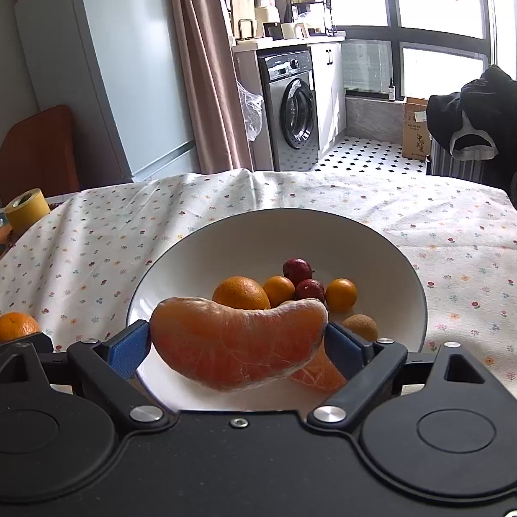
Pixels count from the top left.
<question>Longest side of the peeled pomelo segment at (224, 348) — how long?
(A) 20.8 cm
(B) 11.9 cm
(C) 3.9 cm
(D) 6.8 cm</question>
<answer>D</answer>
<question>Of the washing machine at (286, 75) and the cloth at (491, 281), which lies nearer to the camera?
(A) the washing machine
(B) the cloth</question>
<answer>B</answer>
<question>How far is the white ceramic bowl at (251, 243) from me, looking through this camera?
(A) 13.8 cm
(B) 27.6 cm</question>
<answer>B</answer>
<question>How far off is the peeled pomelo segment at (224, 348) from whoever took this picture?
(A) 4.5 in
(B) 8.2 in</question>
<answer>A</answer>
